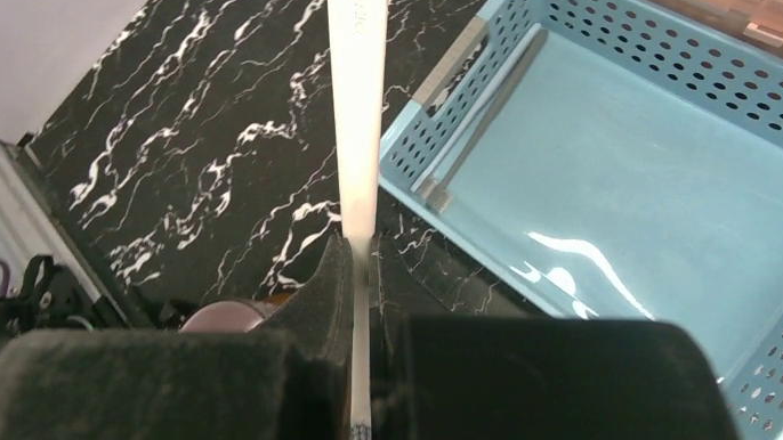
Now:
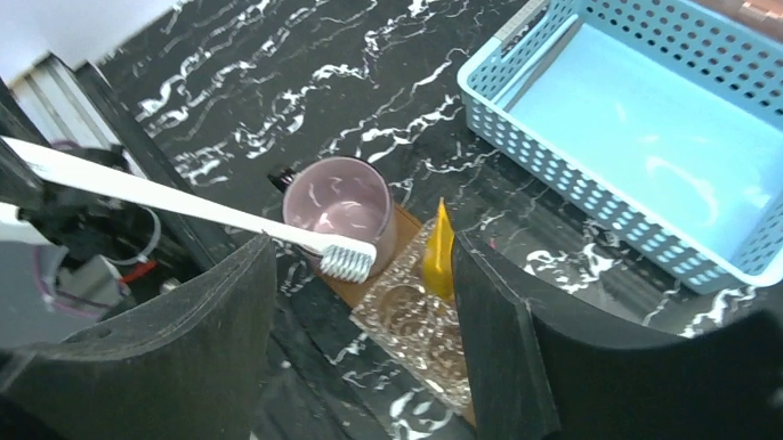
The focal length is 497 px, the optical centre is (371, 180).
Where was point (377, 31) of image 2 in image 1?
[303, 72]
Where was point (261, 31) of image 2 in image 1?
[181, 86]
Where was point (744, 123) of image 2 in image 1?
[771, 161]
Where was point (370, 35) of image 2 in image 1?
[296, 79]
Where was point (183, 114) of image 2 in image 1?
[112, 199]
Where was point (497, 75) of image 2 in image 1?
[432, 135]
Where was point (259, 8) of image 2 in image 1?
[177, 56]
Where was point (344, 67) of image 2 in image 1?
[269, 125]
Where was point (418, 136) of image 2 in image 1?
hidden
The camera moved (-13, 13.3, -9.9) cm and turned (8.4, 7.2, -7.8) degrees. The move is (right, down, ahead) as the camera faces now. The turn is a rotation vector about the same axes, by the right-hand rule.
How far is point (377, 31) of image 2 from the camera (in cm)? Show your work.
In image 1: (303, 72)
Lens distortion: small
With the camera's turn undone = (303, 72) rotated by (-8.4, -7.2, 7.8) degrees = (251, 132)
Shift in x = 251 - 377 = -126 px
Pixels from centre = 251 - 371 = -120 px
Depth = (focal length * move right - pixels from centre * move ahead) / shift = (497 * (-13) - (-120) * (-9.9)) / (-126) = (-6461 - 1188) / (-126) = -7649 / (-126) = 60.7 cm
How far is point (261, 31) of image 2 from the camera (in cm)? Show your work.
In image 1: (181, 86)
Lens distortion: small
With the camera's turn undone = (181, 86) rotated by (-8.4, -7.2, 7.8) degrees = (121, 127)
Shift in x = 121 - 261 = -140 px
Pixels from centre = 121 - 371 = -250 px
Depth = (focal length * move right - pixels from centre * move ahead) / shift = (497 * (-13) - (-250) * (-9.9)) / (-140) = (-6461 - 2475) / (-140) = -8936 / (-140) = 63.8 cm
